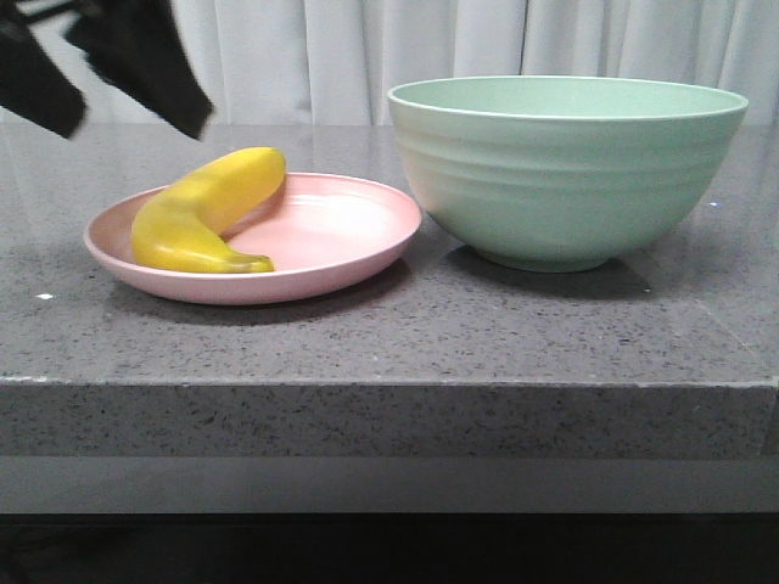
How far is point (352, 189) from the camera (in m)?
0.445
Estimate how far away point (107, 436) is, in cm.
26.2
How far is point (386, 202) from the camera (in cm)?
42.2
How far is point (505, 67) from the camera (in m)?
0.800
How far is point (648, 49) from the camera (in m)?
0.787
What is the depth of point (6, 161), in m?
0.871
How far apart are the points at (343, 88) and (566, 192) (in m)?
0.594
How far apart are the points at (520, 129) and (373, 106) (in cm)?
61.0
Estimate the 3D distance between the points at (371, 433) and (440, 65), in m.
0.679
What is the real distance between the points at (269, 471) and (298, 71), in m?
0.653
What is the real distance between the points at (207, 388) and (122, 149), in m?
0.727
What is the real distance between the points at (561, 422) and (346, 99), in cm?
66.0
